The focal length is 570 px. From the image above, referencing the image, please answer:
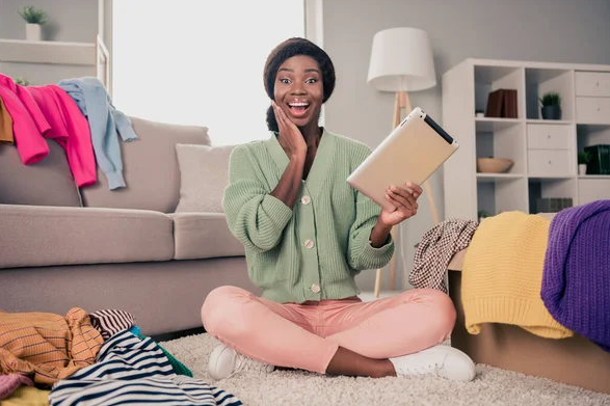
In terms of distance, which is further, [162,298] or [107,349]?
[162,298]

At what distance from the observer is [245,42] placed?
3.87 meters

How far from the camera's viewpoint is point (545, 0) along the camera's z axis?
401cm

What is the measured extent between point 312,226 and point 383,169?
0.83 ft

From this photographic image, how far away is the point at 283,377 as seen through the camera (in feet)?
4.02

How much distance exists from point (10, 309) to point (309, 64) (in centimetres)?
109

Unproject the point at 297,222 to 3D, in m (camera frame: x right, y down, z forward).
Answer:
(-0.02, 0.05, 1.42)

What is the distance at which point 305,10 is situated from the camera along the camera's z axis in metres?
3.95

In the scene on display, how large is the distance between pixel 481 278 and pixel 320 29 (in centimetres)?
294

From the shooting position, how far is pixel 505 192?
3.59 meters

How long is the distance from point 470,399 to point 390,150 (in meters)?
0.53

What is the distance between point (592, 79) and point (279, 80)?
2761mm

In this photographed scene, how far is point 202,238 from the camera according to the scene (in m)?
1.99

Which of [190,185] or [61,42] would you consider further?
[61,42]

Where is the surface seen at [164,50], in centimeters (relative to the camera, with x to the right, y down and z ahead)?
(-93, -101, 376)

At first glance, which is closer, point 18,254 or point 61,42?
point 18,254

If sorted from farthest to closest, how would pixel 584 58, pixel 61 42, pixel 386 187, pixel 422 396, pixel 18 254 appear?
pixel 584 58 → pixel 61 42 → pixel 18 254 → pixel 386 187 → pixel 422 396

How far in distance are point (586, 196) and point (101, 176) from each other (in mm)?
2770

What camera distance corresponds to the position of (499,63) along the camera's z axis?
3.41m

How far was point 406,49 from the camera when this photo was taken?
10.7 feet

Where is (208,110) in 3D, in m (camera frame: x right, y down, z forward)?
(-0.65, -0.62, 3.79)

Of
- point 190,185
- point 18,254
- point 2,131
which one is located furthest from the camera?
point 190,185

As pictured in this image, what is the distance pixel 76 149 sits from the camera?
7.51 feet
